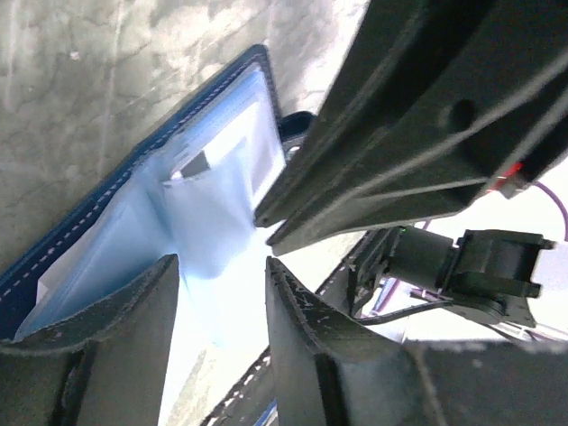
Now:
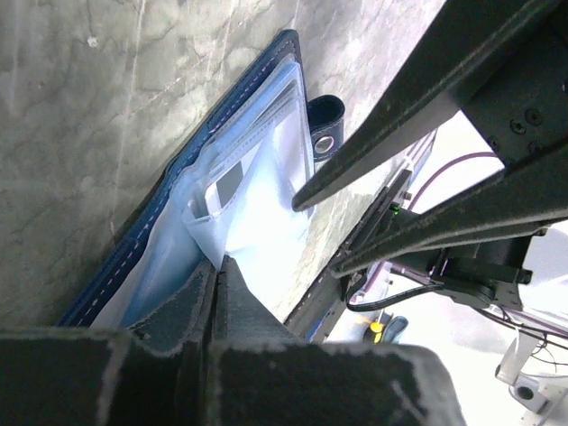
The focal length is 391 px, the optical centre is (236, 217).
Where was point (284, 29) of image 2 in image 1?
[253, 45]
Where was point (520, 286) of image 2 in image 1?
[529, 300]
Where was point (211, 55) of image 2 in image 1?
[184, 69]
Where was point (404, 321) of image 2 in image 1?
hidden
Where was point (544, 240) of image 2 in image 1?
[552, 254]
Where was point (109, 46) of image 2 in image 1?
[89, 59]
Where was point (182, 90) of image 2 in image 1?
[158, 98]
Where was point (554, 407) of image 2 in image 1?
out of view
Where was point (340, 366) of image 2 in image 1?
on the gripper
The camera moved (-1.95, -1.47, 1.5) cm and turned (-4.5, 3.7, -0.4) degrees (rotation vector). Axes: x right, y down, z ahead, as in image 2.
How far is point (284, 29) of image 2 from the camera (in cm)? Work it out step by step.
Same point in image 1: (253, 45)
Lens distortion: small
With the camera's turn undone = (253, 45) rotated by (4.5, -3.7, 0.4) degrees = (229, 7)
Shift in x = 229 - 284 = -55 px
Pixels from centre = 229 - 236 = -7 px
Depth = (focal length * move right - pixels from centre * move ahead) / shift = (391 * (-1.95) - (-7) * 1.5) / (-55) = (-762.45 - (-10.5)) / (-55) = -751.95 / (-55) = 13.7 cm
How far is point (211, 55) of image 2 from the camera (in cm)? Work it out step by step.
Same point in image 1: (184, 69)
Lens distortion: small
With the camera's turn undone = (184, 69) rotated by (4.5, -3.7, 0.4) degrees = (157, 30)
Shift in x = 157 - 211 = -54 px
Pixels from centre = 157 - 236 = -79 px
Depth = (focal length * move right - pixels from centre * move ahead) / shift = (391 * (-1.95) - (-79) * 1.5) / (-54) = (-762.45 - (-118.5)) / (-54) = -643.95 / (-54) = 11.9 cm
